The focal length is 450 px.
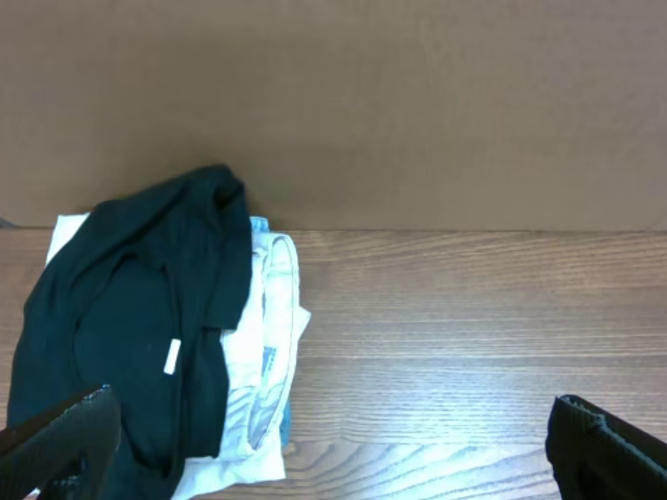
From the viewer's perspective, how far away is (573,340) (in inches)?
20.24

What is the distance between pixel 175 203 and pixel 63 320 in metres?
0.137

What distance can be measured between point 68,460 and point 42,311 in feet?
1.215

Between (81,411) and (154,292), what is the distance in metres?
0.326

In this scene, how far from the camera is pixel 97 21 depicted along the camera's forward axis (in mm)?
289

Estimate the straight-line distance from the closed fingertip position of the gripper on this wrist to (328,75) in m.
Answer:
0.285

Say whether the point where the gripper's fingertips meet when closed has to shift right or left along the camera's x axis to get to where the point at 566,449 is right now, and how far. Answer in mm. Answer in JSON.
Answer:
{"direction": "right", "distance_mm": 46}

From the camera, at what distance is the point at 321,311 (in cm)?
53.6

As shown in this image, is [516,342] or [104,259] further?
[516,342]

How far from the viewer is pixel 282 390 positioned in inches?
15.61

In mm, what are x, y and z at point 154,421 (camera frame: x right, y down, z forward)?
(-138, 133, 348)

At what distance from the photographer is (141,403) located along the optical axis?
1.155 feet

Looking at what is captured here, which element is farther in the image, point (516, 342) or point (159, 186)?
point (516, 342)

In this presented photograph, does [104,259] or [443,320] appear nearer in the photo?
[104,259]

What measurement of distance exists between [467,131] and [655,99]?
14.3 cm

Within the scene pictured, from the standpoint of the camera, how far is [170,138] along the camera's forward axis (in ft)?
1.314

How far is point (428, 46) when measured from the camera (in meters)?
0.305

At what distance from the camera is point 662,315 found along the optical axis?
1.727 ft

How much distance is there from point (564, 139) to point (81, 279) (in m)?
0.446

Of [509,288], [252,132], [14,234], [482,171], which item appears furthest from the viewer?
[14,234]

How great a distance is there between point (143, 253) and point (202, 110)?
13.8 cm

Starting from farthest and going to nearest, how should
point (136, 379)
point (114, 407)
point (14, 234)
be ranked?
point (14, 234) → point (136, 379) → point (114, 407)

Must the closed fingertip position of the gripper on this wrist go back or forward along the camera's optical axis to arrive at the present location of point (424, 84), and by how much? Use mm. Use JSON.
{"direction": "forward", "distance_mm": 243}

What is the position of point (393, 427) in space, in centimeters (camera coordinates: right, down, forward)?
(6.4, 18.7, 47.5)

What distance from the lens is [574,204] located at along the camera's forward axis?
511mm

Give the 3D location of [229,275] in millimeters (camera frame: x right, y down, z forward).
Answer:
(-95, 24, 417)

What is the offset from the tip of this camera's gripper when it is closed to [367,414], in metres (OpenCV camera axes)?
(0.037, 0.142, 0.386)
